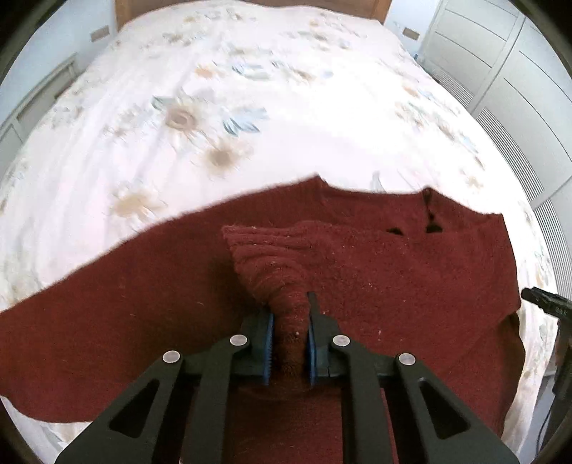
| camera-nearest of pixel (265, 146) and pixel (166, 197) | pixel (166, 197) |
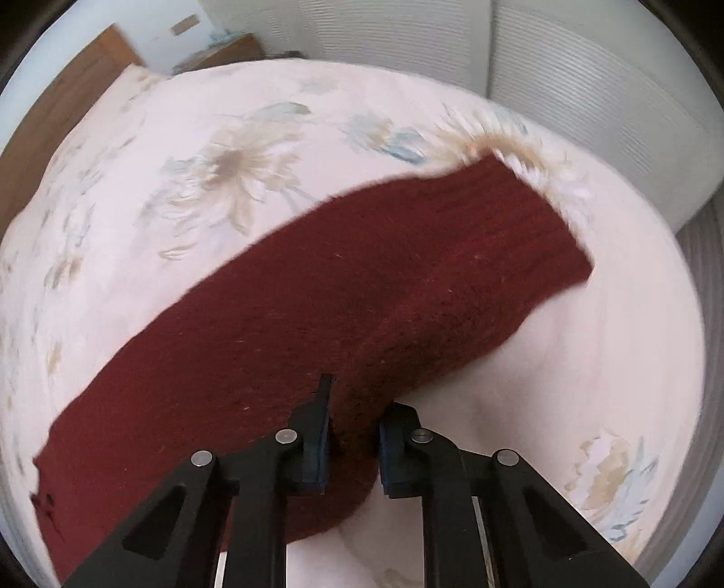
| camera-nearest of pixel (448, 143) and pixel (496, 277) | pixel (496, 277) |
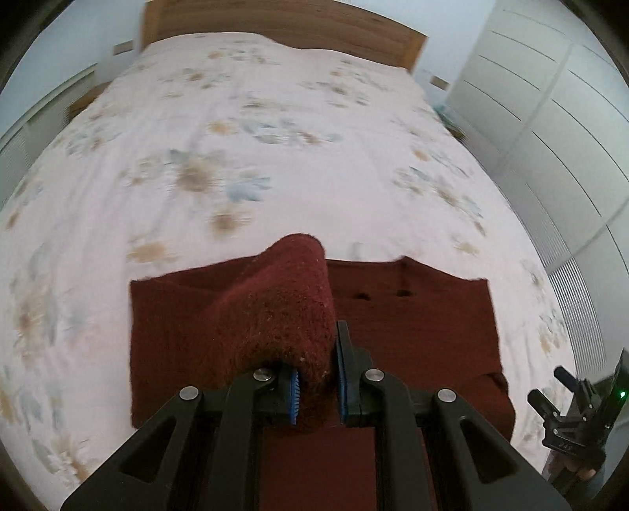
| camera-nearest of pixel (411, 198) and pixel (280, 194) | pixel (280, 194) |
